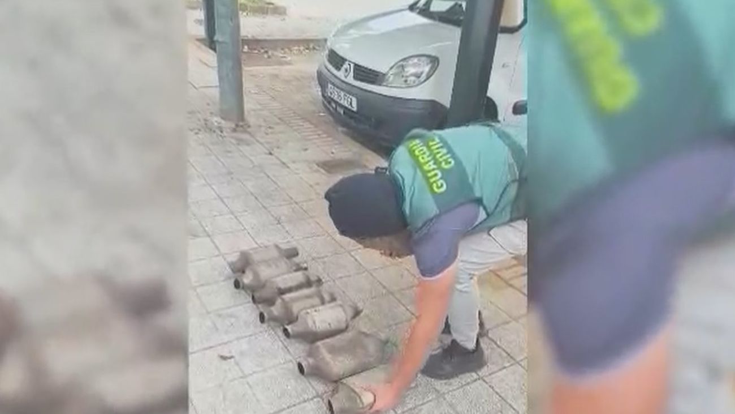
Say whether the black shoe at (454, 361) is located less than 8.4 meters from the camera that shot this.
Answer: Yep.
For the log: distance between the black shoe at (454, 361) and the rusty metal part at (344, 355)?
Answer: Roughly 0.41 meters.
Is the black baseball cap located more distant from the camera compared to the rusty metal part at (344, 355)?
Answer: Nope.
